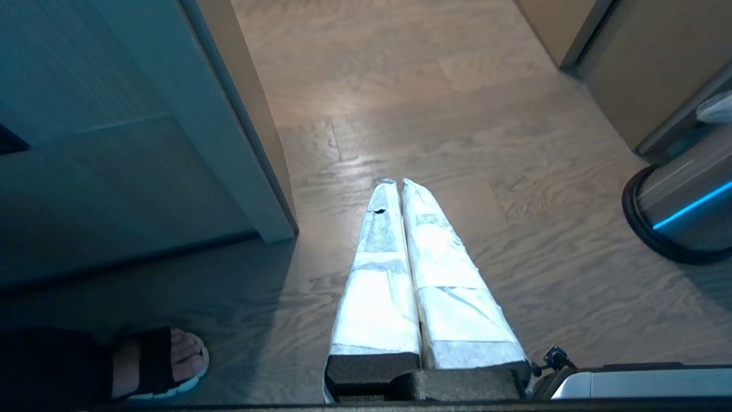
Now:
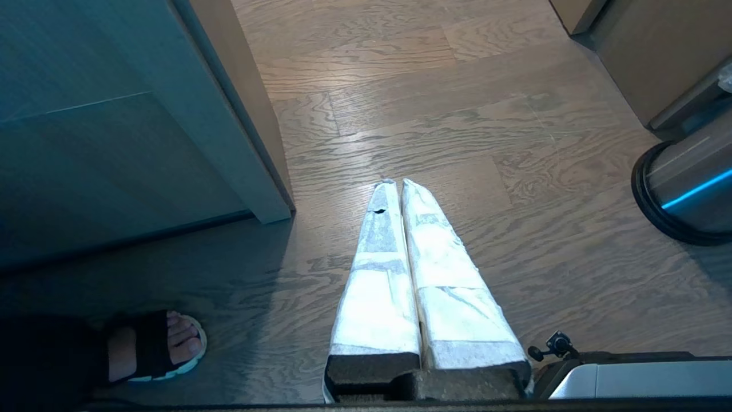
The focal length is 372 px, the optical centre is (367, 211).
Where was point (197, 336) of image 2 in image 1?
[199, 354]
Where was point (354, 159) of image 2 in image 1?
[356, 183]
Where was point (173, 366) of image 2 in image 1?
[175, 383]
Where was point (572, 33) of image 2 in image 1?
[560, 65]
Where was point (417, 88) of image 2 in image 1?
[415, 116]
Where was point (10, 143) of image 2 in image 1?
[39, 160]
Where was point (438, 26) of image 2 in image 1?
[434, 59]
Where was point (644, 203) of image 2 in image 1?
[636, 224]
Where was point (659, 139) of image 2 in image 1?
[646, 163]
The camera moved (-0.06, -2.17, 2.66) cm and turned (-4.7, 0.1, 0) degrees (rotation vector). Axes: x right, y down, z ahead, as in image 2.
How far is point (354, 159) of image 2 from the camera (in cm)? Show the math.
Same point in image 1: (356, 183)
Lens distortion: small
Without the rotation = (356, 183) rotated by (4.7, -0.1, 0) degrees = (355, 152)
Shift in y = 152 − 159 = -7 px, too small to triangulate
Estimated depth ≈ 82.1 cm
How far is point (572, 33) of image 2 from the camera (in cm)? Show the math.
Same point in image 1: (560, 65)
Lens distortion: small
Without the rotation = (560, 65) rotated by (4.7, -0.1, 0) degrees = (566, 29)
Shift in x = 566 − 572 = -6 px, too small to triangulate
Estimated depth ≈ 92.1 cm
